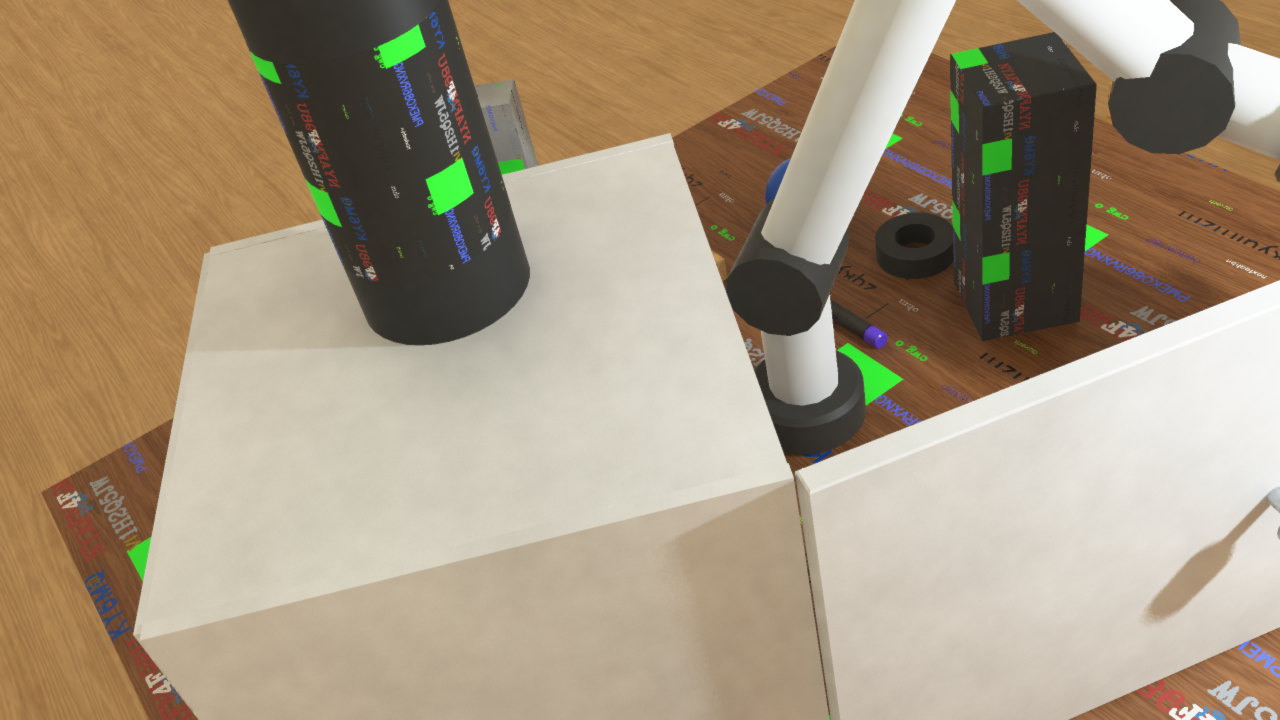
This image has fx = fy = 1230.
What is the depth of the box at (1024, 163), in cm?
88.9
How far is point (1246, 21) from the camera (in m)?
2.396
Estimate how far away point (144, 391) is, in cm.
216.6
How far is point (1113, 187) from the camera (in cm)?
101.7
